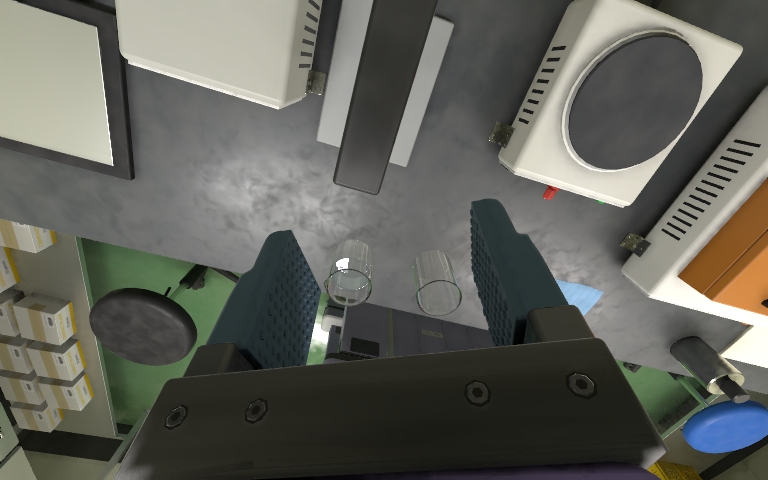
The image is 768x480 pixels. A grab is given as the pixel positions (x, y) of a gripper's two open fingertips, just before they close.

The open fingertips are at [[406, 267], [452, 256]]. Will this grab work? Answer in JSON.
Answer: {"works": false, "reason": "slips"}

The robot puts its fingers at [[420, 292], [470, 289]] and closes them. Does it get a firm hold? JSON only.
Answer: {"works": false, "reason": "misses"}

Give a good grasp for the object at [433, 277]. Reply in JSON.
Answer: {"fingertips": [[410, 278], [455, 267]]}

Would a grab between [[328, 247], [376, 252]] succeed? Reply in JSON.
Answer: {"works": false, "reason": "slips"}

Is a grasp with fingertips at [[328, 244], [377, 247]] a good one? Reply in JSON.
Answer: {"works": false, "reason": "misses"}

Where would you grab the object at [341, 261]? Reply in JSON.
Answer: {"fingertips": [[324, 260], [379, 265]]}

